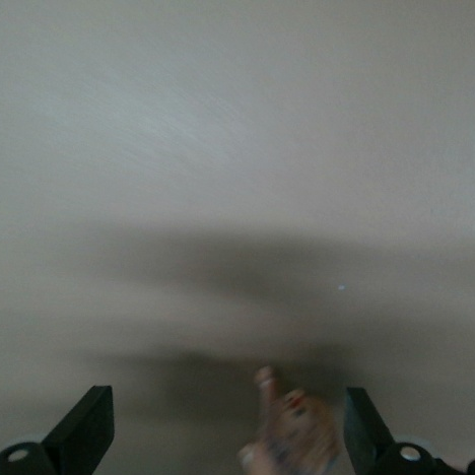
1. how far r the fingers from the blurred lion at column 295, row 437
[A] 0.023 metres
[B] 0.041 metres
[B]
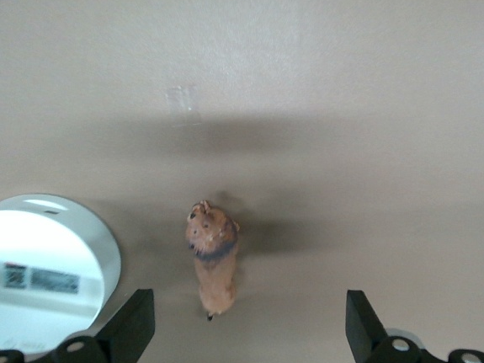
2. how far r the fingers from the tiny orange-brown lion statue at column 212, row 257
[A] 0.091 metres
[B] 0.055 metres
[B]
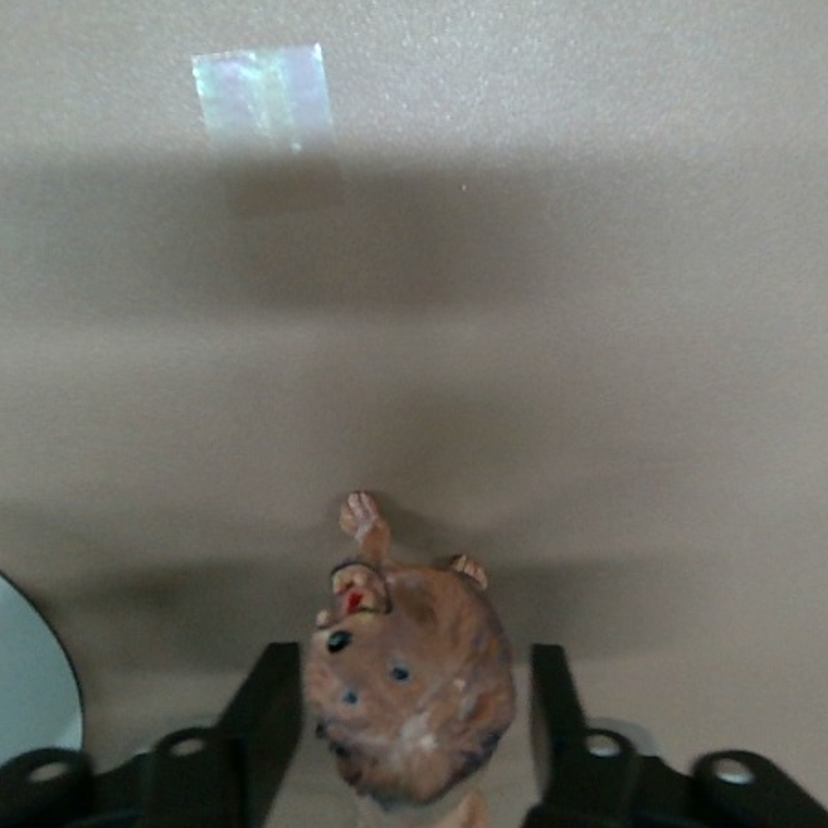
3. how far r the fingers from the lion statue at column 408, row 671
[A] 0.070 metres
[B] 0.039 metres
[A]
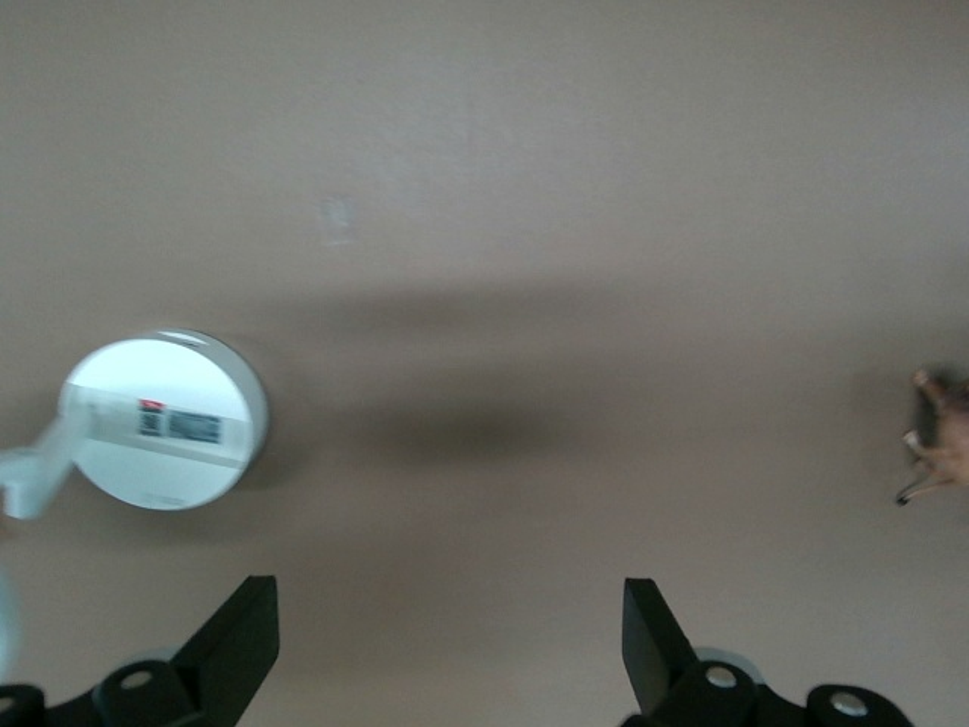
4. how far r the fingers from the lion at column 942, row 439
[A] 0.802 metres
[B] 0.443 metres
[B]
